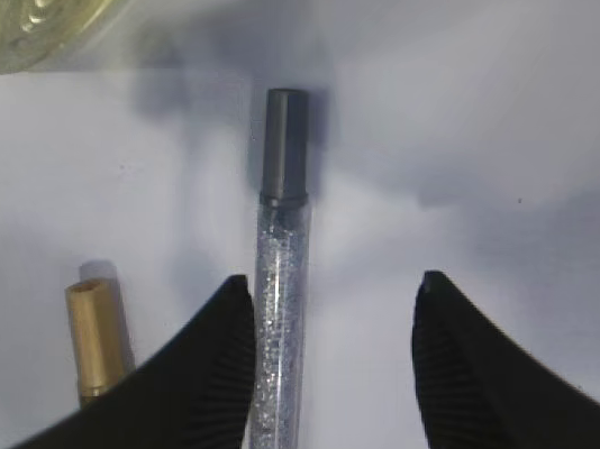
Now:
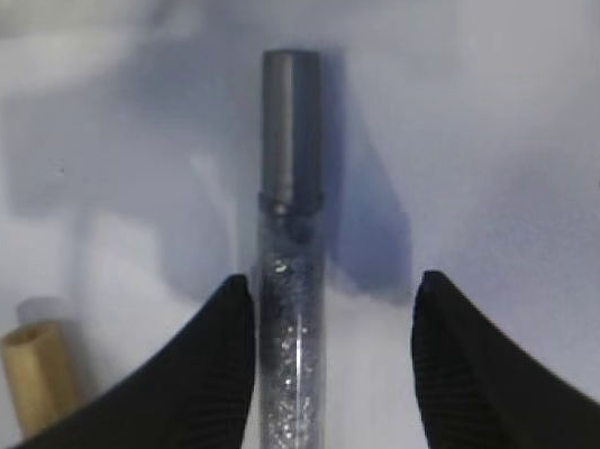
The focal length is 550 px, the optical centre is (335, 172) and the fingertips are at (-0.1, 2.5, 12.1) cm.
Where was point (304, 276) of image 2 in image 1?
[290, 254]
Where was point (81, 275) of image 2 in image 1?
[128, 245]
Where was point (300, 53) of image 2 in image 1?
[294, 92]
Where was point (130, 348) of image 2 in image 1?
[159, 300]
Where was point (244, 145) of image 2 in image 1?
[250, 153]
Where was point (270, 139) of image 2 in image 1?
[268, 151]
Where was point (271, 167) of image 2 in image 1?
[268, 172]
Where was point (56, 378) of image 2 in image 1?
[104, 318]
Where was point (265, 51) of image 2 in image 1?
[269, 88]
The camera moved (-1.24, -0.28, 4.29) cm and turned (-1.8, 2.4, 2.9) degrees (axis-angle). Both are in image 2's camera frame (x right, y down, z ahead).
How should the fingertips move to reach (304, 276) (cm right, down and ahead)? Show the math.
Match in image 1: (290, 254)
Lens distortion: small
Corrected for the turn = (290, 254) rotated by (1.8, -2.4, -2.9) degrees = (271, 239)
Shift in y = 239 − 276 = -37 px
Pixels from centre = 239 − 172 = 67 px
Depth = (focal length × move down − pixels from centre × move ahead) ÷ shift = (550 × (-0.28) − 67 × 4.29) ÷ (-37) = (-154 − 287.43) ÷ (-37) = -441.43 ÷ (-37) = 11.9 cm
Right of the camera = (x − centre x) × depth ÷ focal length = (304 − 335) × 11.9 ÷ 550 = -0.7 cm
Down from the camera = (y − centre y) × depth ÷ focal length = (276 − 172) × 11.9 ÷ 550 = 2.3 cm
Offset = (right, down, depth) − fingertips = (-0.7, 2.3, 11.9) − (-0.1, 2.5, 12.1) = (-0.6, -0.2, -0.2) cm
Would closing now pinch that exact spot? yes
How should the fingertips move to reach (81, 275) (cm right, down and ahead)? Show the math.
Match in image 1: (128, 245)
Lens distortion: small
Corrected for the turn = (128, 245) rotated by (1.8, -2.4, -2.9) degrees = (106, 240)
Shift in y = 240 − 275 = -35 px
Pixels from centre = 240 − 172 = 68 px
Depth = (focal length × move down − pixels from centre × move ahead) ÷ shift = (550 × (-0.28) − 68 × 4.29) ÷ (-35) = (-154 − 291.72) ÷ (-35) = -445.72 ÷ (-35) = 12.7 cm
Right of the camera = (x − centre x) × depth ÷ focal length = (81 − 335) × 12.7 ÷ 550 = -5.9 cm
Down from the camera = (y − centre y) × depth ÷ focal length = (275 − 172) × 12.7 ÷ 550 = 2.4 cm
Offset = (right, down, depth) − fingertips = (-5.9, 2.4, 12.7) − (-0.1, 2.5, 12.1) = (-5.8, -0.1, 0.6) cm
Would closing now pinch that exact spot? no
